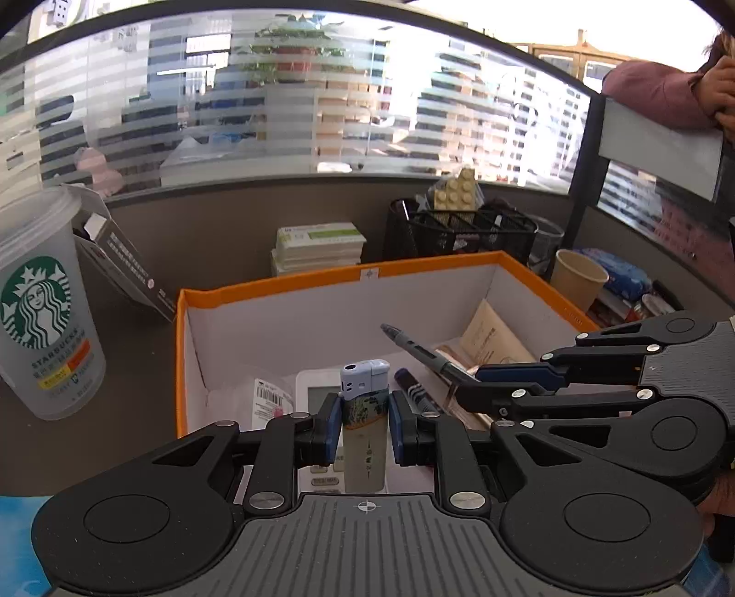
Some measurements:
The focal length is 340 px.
The spot at column 492, row 239 is less than 300mm from camera, true?
(a) Yes
(b) No
Answer: b
The spot at column 298, row 574 — depth?
(a) 41mm
(b) 67mm
(c) 25mm
Answer: a
Out of the spot at column 441, row 418 and the spot at column 217, row 304, which one is the farther away?
(a) the spot at column 441, row 418
(b) the spot at column 217, row 304
Answer: b
Depth-wise, which is further back, the spot at column 583, row 471 or the spot at column 446, row 189?
(a) the spot at column 583, row 471
(b) the spot at column 446, row 189
Answer: b
Camera-to-spot at column 631, row 292 range?
(a) 128mm
(b) 224mm
(c) 73mm
(d) 391mm
Answer: d
